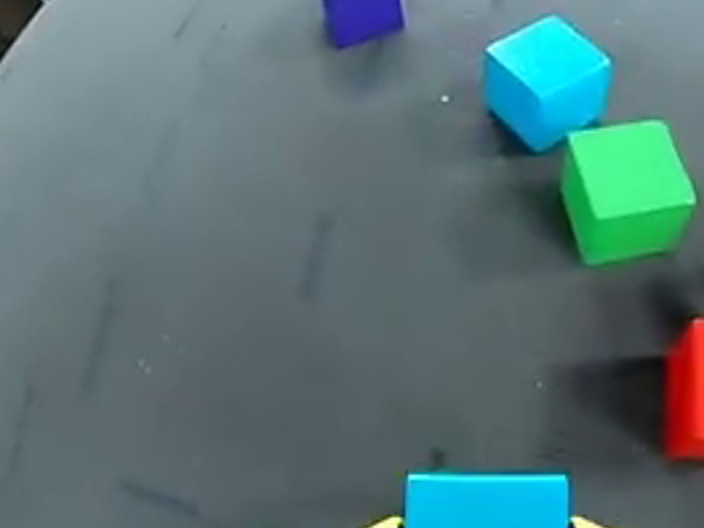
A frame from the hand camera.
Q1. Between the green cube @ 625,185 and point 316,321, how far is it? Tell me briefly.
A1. About 101 millimetres, straight-line.

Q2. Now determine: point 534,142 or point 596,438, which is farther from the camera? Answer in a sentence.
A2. That would be point 534,142.

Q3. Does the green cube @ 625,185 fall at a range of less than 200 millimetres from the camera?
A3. Yes

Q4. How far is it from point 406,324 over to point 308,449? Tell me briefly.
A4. roughly 48 millimetres

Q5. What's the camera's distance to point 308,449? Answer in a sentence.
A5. Its depth is about 159 millimetres.

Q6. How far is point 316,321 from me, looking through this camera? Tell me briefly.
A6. 176 millimetres or so.

